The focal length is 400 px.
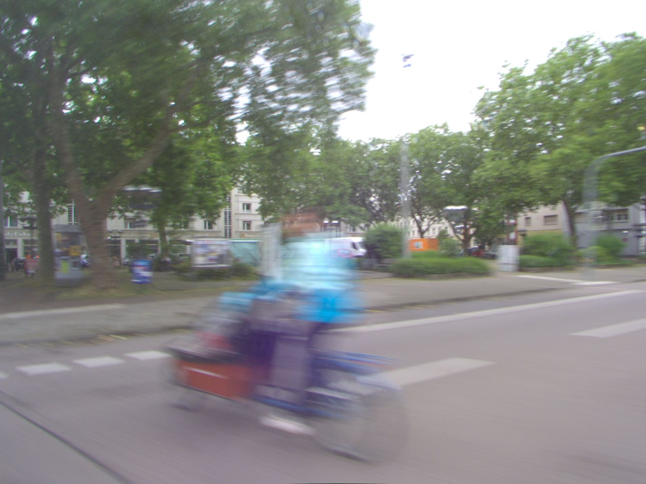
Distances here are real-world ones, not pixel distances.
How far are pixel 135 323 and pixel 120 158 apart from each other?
17527 millimetres

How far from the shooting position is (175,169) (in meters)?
23.5

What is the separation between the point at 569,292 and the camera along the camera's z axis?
14.5 metres

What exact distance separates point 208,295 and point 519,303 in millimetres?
10130

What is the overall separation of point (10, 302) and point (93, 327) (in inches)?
328

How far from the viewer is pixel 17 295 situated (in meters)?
16.8

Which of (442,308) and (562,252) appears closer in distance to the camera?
(442,308)

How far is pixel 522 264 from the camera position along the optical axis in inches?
921

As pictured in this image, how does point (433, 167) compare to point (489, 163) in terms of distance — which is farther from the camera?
point (433, 167)

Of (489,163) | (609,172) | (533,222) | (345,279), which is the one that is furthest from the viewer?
(533,222)

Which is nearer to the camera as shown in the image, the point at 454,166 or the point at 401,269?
the point at 401,269

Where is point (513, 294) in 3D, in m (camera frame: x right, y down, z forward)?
(6.89, 1.81, 14.04)

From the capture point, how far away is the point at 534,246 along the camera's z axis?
24877mm

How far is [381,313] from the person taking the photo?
35.0 ft

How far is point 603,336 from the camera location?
713cm

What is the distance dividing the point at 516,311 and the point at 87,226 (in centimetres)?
1543

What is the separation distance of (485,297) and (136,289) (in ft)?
41.6

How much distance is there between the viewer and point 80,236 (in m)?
18.9

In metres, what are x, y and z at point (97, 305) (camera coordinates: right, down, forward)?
(-6.64, 1.80, 11.89)

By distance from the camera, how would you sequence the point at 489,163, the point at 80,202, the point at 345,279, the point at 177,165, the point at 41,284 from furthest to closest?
the point at 489,163, the point at 177,165, the point at 41,284, the point at 80,202, the point at 345,279

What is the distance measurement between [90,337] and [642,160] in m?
41.2

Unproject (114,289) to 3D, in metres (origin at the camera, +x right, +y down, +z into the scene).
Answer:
(-8.14, 1.81, 15.76)

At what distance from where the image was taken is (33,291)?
1721cm
